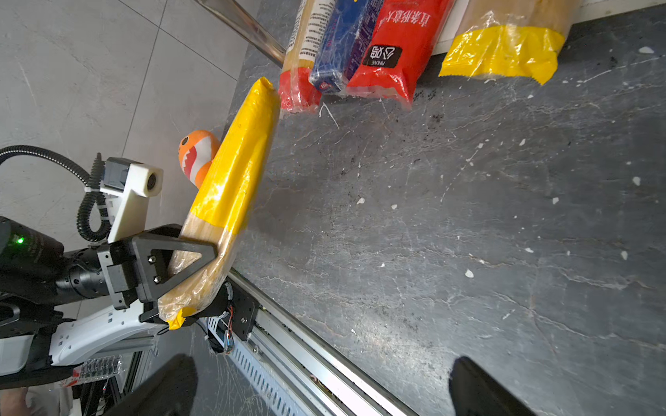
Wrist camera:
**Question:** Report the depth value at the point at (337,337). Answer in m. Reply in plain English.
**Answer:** I'd estimate 0.358 m.

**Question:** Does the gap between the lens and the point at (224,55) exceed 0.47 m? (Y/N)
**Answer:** Y.

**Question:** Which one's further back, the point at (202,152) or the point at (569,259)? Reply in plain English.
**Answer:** The point at (202,152) is further away.

